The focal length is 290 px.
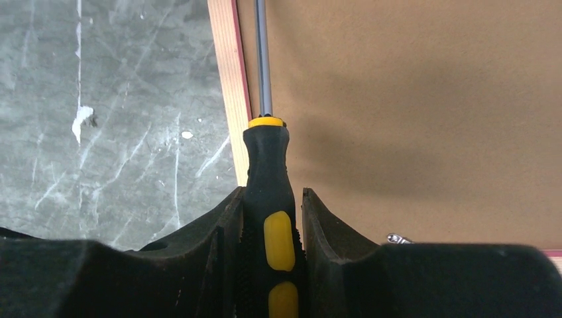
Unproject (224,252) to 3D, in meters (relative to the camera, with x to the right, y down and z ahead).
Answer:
(-0.021, 0.032, 0.097)

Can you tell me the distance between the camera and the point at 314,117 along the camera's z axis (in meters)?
0.186

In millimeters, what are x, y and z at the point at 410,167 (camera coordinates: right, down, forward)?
(82, 7, 188)

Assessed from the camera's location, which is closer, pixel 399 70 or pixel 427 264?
pixel 427 264

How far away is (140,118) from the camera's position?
0.686 ft

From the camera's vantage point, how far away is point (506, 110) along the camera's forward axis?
0.170 m

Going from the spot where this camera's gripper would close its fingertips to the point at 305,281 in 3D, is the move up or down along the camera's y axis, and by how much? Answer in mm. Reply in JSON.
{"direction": "down", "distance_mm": 27}

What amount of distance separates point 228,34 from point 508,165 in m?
0.195

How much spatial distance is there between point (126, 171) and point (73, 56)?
0.089 meters

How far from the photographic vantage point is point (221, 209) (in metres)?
0.110

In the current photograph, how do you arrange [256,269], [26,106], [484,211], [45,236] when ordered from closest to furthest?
[256,269] → [484,211] → [26,106] → [45,236]

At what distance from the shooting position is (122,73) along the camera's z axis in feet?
0.656

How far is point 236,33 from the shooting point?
0.178 metres

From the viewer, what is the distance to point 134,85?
0.202 m

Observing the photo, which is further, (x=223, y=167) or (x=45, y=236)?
(x=45, y=236)

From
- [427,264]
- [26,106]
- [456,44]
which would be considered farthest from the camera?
[26,106]

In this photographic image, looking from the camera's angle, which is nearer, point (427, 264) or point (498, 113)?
point (427, 264)

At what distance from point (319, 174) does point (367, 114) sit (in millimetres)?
52

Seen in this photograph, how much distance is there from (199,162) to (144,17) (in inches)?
4.07

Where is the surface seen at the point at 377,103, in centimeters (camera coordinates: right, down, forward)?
(5.6, -3.4, 17.8)

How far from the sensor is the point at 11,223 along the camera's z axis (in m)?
0.254

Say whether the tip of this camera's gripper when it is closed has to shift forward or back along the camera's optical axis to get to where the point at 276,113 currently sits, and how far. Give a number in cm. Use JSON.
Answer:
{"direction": "forward", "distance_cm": 3.9}

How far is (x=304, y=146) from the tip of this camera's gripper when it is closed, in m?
0.055

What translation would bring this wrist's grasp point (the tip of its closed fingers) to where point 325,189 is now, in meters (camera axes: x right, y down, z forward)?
(0.033, 0.004, 0.054)

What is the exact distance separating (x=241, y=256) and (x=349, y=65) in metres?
0.125

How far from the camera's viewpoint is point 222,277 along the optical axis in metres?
0.093

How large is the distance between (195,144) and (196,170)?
2.0 centimetres
